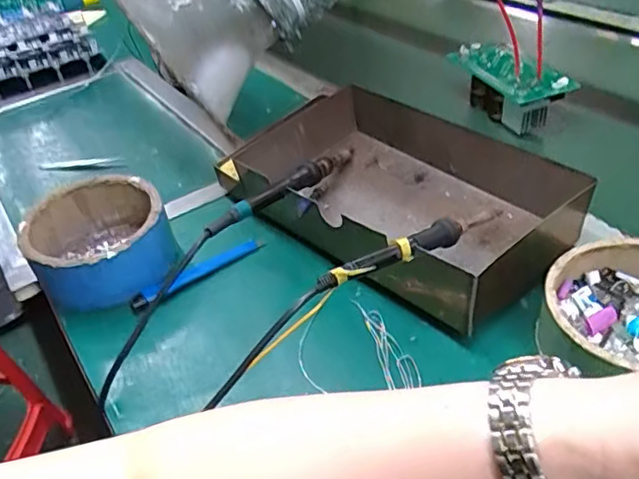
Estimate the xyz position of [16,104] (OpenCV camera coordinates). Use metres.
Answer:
(-0.471, -0.210, 0.892)

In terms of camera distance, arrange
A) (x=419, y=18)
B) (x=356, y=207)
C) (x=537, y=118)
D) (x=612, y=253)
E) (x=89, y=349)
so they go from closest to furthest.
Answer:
(x=612, y=253) → (x=89, y=349) → (x=356, y=207) → (x=537, y=118) → (x=419, y=18)

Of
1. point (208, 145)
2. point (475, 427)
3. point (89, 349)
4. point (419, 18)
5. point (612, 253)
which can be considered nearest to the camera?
point (475, 427)

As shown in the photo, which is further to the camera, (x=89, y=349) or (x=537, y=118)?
(x=537, y=118)

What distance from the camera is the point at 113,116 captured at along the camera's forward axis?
2.909 feet

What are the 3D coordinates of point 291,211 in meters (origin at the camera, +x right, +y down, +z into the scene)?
(-0.027, -0.027, 0.550)

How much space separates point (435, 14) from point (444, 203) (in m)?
1.021

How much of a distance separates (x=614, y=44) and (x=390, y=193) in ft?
1.631

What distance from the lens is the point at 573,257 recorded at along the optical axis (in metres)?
0.417

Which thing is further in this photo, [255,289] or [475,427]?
[255,289]

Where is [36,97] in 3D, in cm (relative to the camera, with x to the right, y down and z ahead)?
(-45.1, -22.7, 91.5)

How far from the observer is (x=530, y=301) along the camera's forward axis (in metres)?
0.461

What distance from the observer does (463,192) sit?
1.813 feet

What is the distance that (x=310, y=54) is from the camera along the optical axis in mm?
1054

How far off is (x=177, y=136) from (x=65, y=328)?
0.328 m

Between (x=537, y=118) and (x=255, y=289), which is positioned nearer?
(x=255, y=289)

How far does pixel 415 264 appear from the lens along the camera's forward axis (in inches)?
18.73

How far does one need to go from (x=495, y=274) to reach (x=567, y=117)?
13.27 inches

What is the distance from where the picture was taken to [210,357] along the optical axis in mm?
458

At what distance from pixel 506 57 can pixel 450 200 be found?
0.232 meters

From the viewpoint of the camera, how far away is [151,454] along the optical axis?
0.261 m

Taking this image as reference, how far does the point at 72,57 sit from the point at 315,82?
48.2 centimetres

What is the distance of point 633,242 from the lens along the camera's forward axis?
1.382 ft
